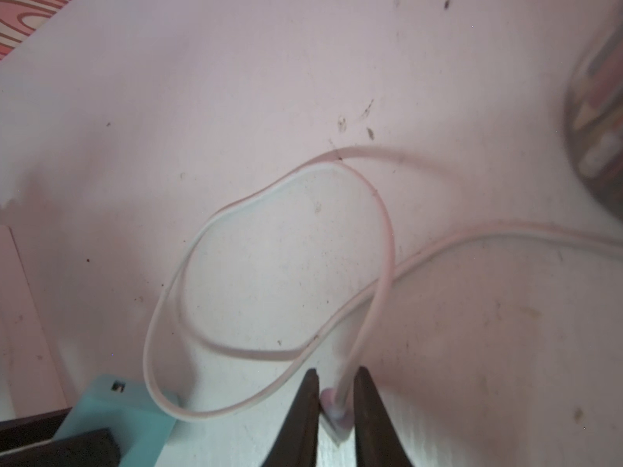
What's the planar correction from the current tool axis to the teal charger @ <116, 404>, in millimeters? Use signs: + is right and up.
-106, -35

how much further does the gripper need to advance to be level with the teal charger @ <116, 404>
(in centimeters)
1.3

